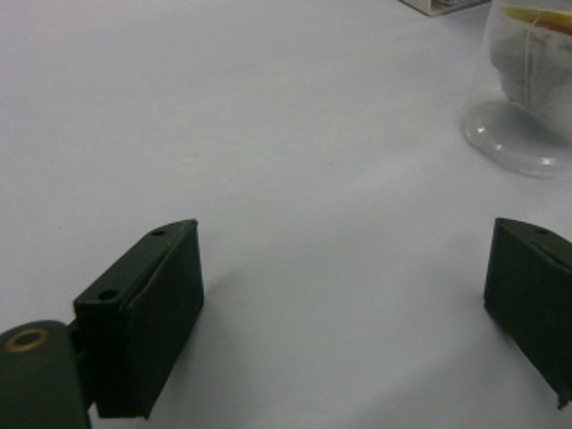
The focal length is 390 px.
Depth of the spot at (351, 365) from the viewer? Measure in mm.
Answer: 91
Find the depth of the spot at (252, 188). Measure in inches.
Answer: 5.1
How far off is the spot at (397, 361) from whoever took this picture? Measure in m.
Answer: 0.091
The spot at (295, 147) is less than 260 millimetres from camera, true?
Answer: Yes.
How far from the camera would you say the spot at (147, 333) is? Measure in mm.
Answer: 67
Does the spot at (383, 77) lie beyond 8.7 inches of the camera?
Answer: No.
